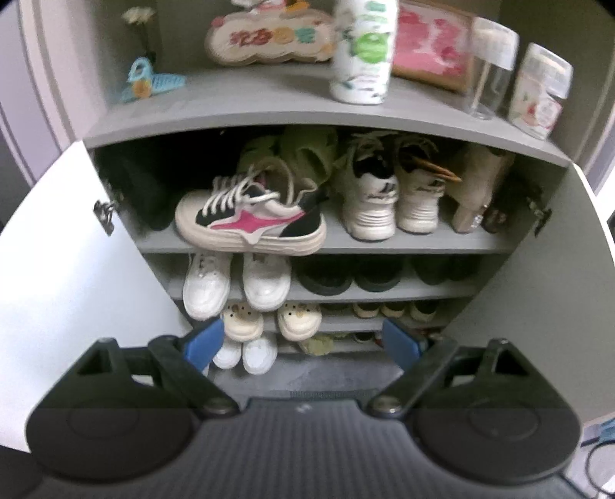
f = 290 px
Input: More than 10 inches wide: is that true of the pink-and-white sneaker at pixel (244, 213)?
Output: no
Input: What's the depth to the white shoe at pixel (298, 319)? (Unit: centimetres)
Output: 67.0 centimetres
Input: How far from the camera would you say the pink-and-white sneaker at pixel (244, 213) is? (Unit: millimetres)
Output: 388 millimetres
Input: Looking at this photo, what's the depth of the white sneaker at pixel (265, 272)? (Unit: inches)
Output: 21.7 inches
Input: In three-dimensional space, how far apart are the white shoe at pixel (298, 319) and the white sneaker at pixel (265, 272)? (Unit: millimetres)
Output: 180 millimetres
